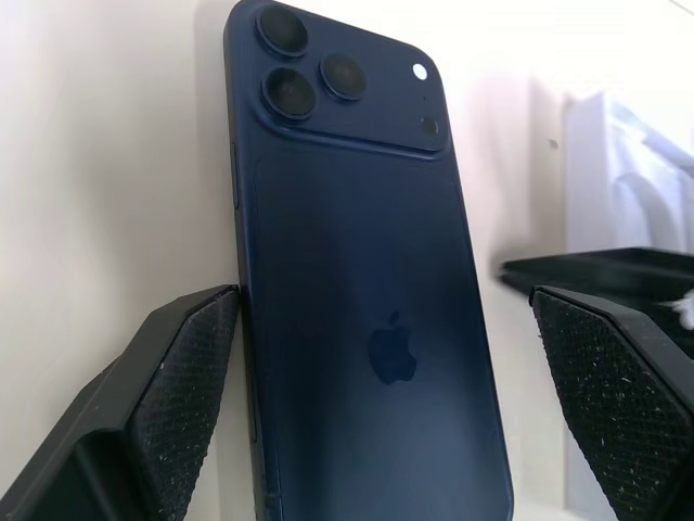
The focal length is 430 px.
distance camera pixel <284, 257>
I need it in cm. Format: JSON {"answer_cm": 9.8}
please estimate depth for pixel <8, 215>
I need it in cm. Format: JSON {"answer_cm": 8.3}
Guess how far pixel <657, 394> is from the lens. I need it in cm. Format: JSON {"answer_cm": 6.1}
